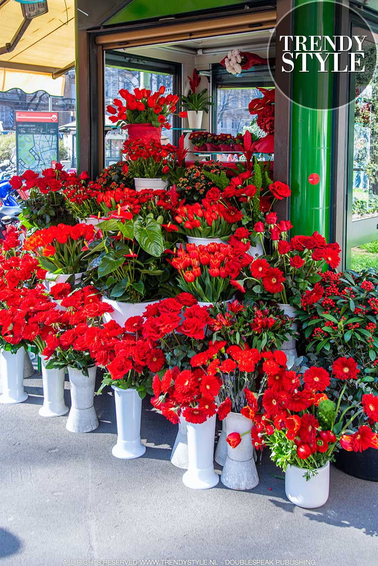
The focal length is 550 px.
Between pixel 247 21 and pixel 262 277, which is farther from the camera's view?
pixel 247 21

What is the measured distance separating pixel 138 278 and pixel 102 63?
2.11 m

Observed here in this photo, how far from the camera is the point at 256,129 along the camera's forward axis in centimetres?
671

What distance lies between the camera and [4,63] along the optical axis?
6.18 metres

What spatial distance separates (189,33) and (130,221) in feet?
5.14

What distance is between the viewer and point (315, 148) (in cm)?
312

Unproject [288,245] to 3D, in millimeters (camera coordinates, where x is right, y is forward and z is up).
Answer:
(493, 2740, 188)

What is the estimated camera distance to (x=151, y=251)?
2707 mm

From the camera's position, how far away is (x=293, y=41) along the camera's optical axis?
10.1 feet

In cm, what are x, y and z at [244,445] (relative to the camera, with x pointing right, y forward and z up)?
(25, 246, -72)

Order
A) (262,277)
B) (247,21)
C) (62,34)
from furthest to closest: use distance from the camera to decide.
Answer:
1. (62,34)
2. (247,21)
3. (262,277)

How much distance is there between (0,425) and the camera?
311 centimetres

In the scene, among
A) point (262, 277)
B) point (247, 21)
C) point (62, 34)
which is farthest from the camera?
point (62, 34)

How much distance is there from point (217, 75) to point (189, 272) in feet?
14.5

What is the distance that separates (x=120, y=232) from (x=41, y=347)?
89 cm

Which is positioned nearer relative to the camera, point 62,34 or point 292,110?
point 292,110

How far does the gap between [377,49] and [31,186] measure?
8.16 feet

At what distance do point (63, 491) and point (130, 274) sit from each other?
3.62 feet

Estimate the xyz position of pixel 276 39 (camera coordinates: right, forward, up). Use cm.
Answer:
(50, 316, 139)

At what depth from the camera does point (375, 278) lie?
9.10 ft

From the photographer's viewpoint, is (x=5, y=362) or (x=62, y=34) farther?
(x=62, y=34)

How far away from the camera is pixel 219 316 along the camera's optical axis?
8.21 feet

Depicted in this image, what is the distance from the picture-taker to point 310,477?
225cm
